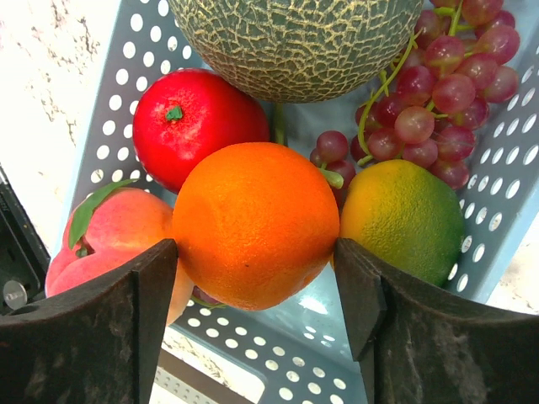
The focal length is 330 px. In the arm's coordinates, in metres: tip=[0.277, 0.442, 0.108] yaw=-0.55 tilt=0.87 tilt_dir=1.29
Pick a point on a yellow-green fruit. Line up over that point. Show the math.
Yellow-green fruit: pixel (401, 212)
Where the gripper would land: (255, 244)
Error right in the image ≈ 0.063 m
Error up in the image ≈ 0.014 m
Image right, in the arm's axes = (cos(yaw), sin(yaw)) = (cos(-0.55), sin(-0.55)) = (0.853, -0.523)
Image up, in the arm's axes = (-sin(yaw), cos(yaw)) = (0.523, 0.853)
Move = error right × image right + error up × image up = 0.063 × (0.853, -0.523) + 0.014 × (0.523, 0.853) = (0.061, -0.021) m
Target = tip + move = (0.277, 0.442) + (0.061, -0.021) = (0.338, 0.421) m
Distance to move = √(0.061² + (-0.021)²) = 0.065 m
Lined up already (within 0.02 m)? 0.065 ≥ 0.02, so no
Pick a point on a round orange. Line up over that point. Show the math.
Round orange: pixel (255, 216)
Where the gripper would land: (255, 244)
Error right in the image ≈ 0.008 m
Error up in the image ≈ 0.014 m
Image right, in the arm's axes = (cos(yaw), sin(yaw)) = (cos(-0.55), sin(-0.55)) = (0.853, -0.523)
Image up, in the arm's axes = (-sin(yaw), cos(yaw)) = (0.523, 0.853)
Move = error right × image right + error up × image up = 0.008 × (0.853, -0.523) + 0.014 × (0.523, 0.853) = (0.014, 0.008) m
Target = tip + move = (0.277, 0.442) + (0.014, 0.008) = (0.291, 0.450) m
Distance to move = √(0.014² + 0.008²) = 0.016 m
Lined up already (within 0.02 m)? 0.016 < 0.02, so yes
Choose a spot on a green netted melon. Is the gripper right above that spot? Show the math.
Green netted melon: pixel (285, 50)
Where the gripper would land: (255, 244)
Error right in the image ≈ 0.017 m
Error up in the image ≈ 0.078 m
Image right, in the arm's axes = (cos(yaw), sin(yaw)) = (cos(-0.55), sin(-0.55)) = (0.853, -0.523)
Image up, in the arm's axes = (-sin(yaw), cos(yaw)) = (0.523, 0.853)
Move = error right × image right + error up × image up = 0.017 × (0.853, -0.523) + 0.078 × (0.523, 0.853) = (0.055, 0.058) m
Target = tip + move = (0.277, 0.442) + (0.055, 0.058) = (0.332, 0.500) m
Distance to move = √(0.055² + 0.058²) = 0.080 m
Lined up (within 0.02 m)? 0.080 ≥ 0.02, so no
